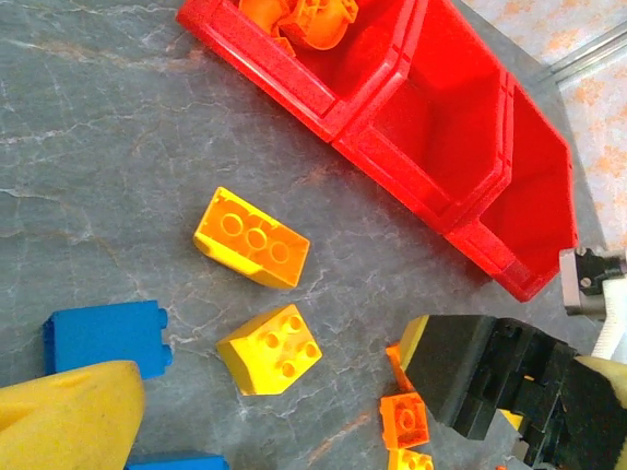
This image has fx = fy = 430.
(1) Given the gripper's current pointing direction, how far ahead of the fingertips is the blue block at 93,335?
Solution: Approx. 2.3 in
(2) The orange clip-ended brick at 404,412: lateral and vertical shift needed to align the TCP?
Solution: 1.4 in to the right, 6.5 in down
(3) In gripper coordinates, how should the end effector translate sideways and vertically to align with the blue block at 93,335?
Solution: 3.9 in to the left, 1.6 in down
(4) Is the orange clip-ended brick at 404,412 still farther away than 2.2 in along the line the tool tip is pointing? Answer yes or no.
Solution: Yes
